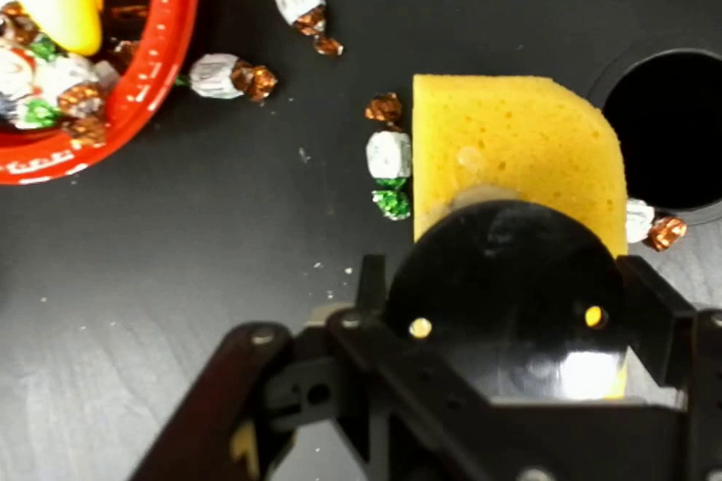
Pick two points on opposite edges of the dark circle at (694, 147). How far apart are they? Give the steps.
Actual size ≈ 7.3 cm
Edges: (665, 54), (712, 203)
Apparent size = √((712 − 665)² + (203 − 54)²) = 156 px
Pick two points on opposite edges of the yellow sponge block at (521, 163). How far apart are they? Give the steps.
Actual size ≈ 6.5 cm
Edges: (414, 159), (623, 168)
Apparent size = √((623 − 414)² + (168 − 159)²) = 209 px
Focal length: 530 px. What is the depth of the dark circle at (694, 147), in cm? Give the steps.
Distance from the camera = focal length × actual size / apparent size = 530 × 7.3 / 156 = 24.8 cm
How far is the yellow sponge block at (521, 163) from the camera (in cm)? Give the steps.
Distance from the camera = focal length × actual size / apparent size = 530 × 6.5 / 209 = 16.5 cm
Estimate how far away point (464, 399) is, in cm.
8.8
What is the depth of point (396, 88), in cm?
25.9
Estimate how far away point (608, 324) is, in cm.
14.4
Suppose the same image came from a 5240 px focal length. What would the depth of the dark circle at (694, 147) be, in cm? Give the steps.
Distance from the camera = focal length × actual size / apparent size = 5240 × 7.3 / 156 = 245.2 cm
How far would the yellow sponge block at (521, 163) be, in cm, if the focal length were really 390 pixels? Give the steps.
Distance from the camera = focal length × actual size / apparent size = 390 × 6.5 / 209 = 12.1 cm
